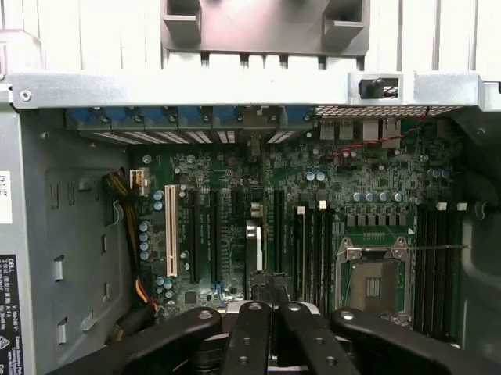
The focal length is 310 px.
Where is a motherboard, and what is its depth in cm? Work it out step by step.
Pixel: (324, 210)
Endpoints: (139, 222), (456, 222)
Apparent size = 456 - 139 = 317 px
Physical size: about 31.5 cm
Depth = focal length * physical size / apparent size = 310 * 31.5 / 317 = 30.8 cm
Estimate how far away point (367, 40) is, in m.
0.31
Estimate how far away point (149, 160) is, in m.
0.29
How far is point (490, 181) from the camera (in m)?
0.28
